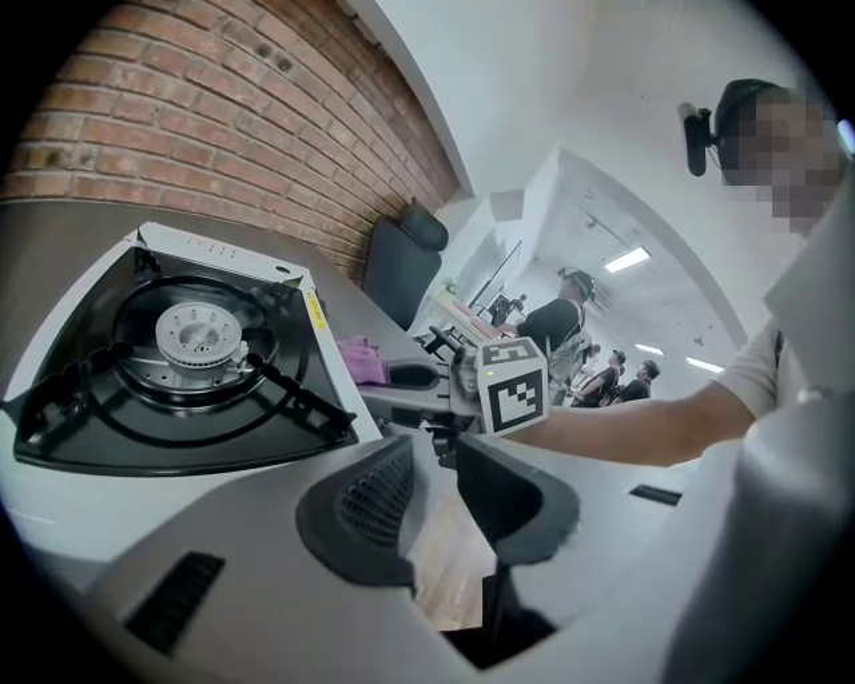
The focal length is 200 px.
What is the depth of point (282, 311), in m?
0.183
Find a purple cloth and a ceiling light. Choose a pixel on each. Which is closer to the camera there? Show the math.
Purple cloth: pixel (364, 362), depth ~ 19.0 cm
Ceiling light: pixel (612, 265), depth ~ 269.0 cm
Compare the depths: 19.0 < 269.0
Closer: purple cloth
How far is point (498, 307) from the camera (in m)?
3.430
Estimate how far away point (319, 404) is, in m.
0.118
